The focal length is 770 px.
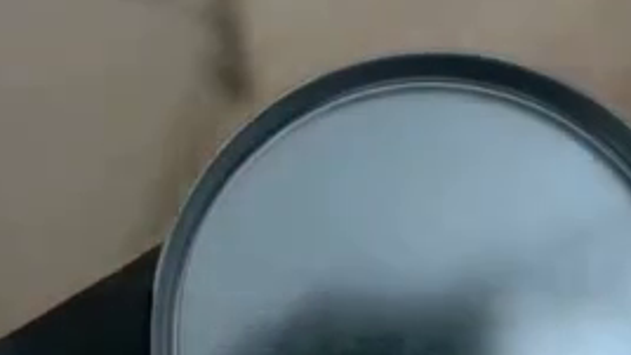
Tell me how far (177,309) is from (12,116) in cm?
14.0

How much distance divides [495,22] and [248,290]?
0.20 meters

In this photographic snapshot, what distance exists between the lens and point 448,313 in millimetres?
91

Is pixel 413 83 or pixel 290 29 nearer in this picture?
pixel 413 83

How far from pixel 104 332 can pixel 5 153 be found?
0.14 m

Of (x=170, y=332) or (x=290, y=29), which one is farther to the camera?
(x=290, y=29)

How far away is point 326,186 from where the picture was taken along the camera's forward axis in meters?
0.10

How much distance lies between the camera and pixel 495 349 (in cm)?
8.9

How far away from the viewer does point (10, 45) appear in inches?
8.51

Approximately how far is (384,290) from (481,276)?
0.039ft

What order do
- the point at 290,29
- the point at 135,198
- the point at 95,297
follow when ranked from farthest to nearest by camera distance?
1. the point at 290,29
2. the point at 135,198
3. the point at 95,297

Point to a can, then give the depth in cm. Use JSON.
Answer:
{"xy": [439, 316], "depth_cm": 9.1}

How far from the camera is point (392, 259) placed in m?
0.09

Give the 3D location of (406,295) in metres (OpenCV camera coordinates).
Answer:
(0.011, 0.014, 0.091)

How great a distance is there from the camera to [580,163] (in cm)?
9.4

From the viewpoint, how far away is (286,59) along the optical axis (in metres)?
0.26

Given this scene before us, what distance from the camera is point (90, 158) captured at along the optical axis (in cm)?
20.8

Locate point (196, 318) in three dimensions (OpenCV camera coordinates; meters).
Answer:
(-0.014, 0.016, 0.090)
